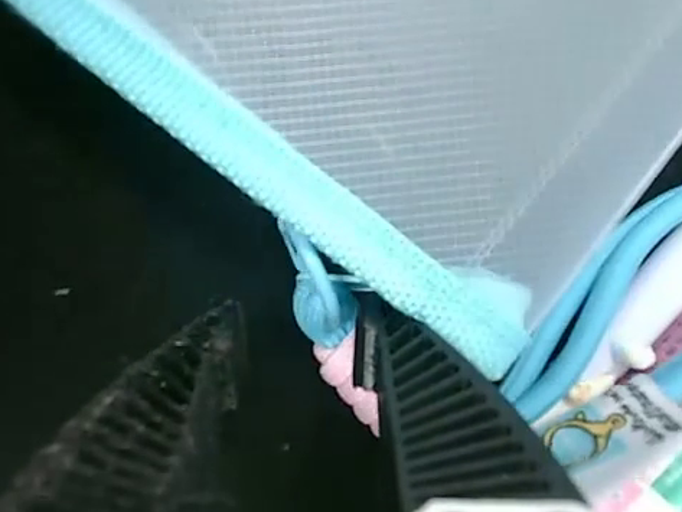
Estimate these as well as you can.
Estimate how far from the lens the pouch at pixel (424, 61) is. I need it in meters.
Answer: 0.134 m
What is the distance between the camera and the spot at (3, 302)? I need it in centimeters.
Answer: 12.0 cm
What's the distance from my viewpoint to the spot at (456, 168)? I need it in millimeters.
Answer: 138 mm
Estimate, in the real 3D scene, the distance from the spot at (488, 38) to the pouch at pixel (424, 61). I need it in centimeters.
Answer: 1.4 cm
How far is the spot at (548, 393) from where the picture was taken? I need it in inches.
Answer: 5.6 in
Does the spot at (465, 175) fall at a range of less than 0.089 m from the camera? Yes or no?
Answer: No
